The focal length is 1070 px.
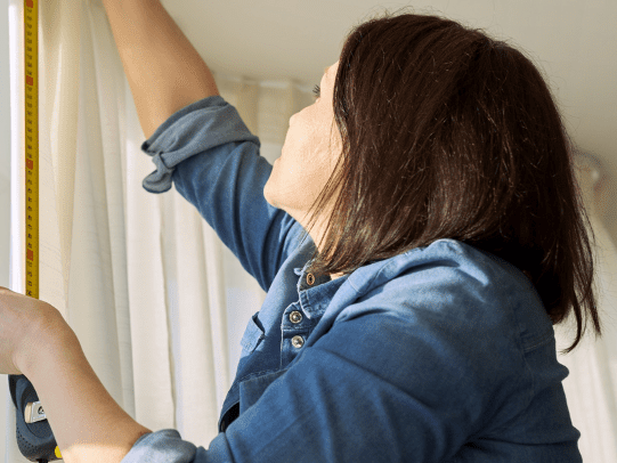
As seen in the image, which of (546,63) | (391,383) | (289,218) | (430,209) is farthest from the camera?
(546,63)

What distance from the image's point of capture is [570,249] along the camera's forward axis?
1191 millimetres

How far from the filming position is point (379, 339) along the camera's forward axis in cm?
93

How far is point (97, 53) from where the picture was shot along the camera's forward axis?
6.51ft

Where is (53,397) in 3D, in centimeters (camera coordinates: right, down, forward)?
(-25, 16, 103)

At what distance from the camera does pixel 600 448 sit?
8.73 ft

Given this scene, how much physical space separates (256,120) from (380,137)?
4.51 feet

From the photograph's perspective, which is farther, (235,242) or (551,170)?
(235,242)

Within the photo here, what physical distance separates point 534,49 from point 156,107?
1.21 metres

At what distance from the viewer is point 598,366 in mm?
2738

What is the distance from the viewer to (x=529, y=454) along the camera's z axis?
40.3 inches

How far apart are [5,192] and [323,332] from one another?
4.71 ft

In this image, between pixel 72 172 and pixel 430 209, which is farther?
pixel 72 172

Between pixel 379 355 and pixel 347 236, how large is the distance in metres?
0.26

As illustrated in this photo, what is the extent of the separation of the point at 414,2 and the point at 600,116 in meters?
0.75

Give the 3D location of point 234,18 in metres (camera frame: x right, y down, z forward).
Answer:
(-0.16, -0.47, 2.37)

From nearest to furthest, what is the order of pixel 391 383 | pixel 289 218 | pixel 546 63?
pixel 391 383, pixel 289 218, pixel 546 63

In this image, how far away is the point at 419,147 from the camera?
1.16m

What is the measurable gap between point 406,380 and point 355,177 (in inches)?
12.9

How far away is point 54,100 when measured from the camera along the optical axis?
171 cm

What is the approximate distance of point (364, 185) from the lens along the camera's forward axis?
1165mm

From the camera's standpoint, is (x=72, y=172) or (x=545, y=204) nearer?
(x=545, y=204)

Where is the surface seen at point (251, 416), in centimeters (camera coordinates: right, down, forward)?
(-5, 16, 93)
